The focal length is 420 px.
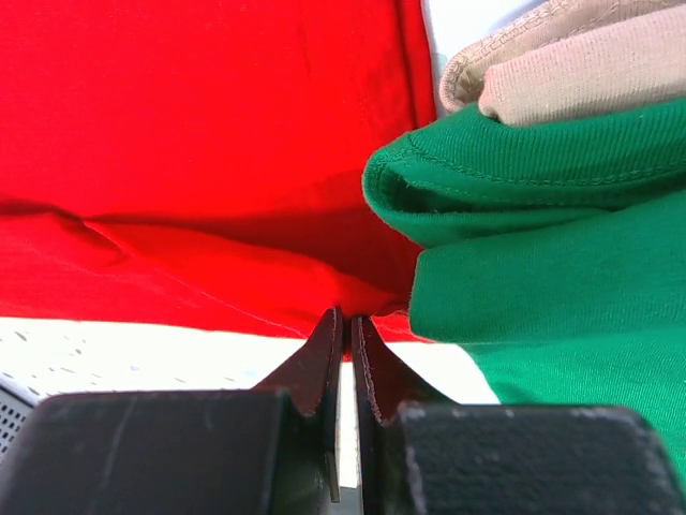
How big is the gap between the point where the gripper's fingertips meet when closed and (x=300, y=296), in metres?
0.062

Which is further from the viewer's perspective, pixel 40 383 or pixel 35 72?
pixel 40 383

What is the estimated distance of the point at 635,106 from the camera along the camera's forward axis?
79mm

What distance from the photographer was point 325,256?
8.02 inches

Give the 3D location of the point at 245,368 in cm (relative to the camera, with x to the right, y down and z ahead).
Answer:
(-8.1, 8.0, 32.3)

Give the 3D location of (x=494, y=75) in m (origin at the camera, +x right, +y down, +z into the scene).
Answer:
(0.030, -0.039, 0.086)

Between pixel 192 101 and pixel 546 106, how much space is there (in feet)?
0.432

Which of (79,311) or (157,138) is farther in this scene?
(79,311)

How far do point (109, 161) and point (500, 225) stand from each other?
0.181m

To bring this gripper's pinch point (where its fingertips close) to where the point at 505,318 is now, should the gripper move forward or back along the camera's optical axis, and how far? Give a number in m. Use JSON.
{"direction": "back", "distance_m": 0.056}

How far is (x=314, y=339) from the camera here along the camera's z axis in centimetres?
10.8

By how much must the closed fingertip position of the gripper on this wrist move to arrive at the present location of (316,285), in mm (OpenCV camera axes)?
(-15, -8, 51)

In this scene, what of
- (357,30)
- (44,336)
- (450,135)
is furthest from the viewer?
(44,336)

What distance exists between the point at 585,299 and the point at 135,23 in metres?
0.166

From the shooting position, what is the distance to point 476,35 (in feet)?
0.401

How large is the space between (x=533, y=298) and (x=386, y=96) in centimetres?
8.5

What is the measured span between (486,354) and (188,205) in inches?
5.98

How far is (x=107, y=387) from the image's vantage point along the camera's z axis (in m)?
0.451

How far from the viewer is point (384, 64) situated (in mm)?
133

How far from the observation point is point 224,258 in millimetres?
211

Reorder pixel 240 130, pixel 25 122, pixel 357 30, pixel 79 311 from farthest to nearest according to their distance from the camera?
pixel 79 311 → pixel 25 122 → pixel 240 130 → pixel 357 30

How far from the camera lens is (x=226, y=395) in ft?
0.111

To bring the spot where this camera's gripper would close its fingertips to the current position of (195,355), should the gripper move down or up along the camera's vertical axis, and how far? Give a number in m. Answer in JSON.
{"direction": "down", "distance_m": 0.054}

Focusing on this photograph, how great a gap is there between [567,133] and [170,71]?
140 millimetres

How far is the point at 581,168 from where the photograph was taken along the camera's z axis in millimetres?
89

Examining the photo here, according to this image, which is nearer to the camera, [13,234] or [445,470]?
[445,470]

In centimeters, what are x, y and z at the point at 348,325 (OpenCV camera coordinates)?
(-0.1, 1.9, 13.1)
